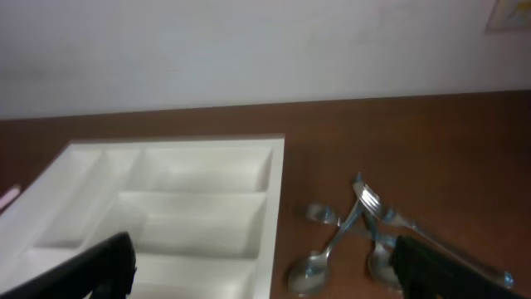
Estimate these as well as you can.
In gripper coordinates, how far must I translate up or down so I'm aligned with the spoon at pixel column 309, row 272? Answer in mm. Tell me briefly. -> The gripper should go 198 millimetres down.
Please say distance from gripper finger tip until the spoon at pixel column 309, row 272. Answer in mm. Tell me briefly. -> Estimated at 260 millimetres.
